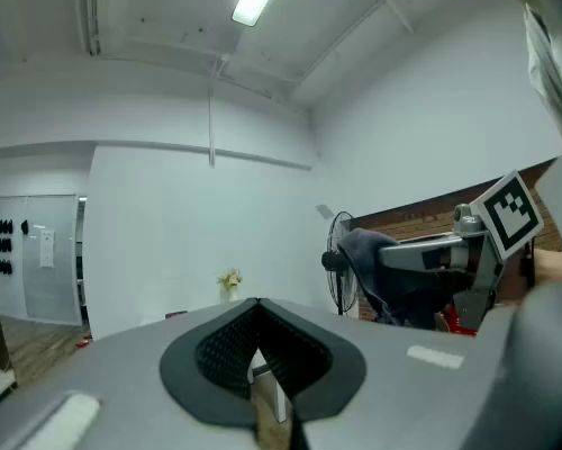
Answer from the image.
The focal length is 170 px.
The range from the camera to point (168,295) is 102.1cm.
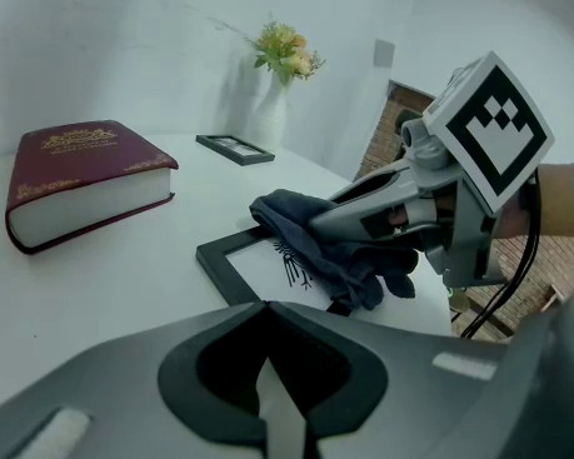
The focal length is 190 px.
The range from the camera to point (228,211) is 20.5cm.
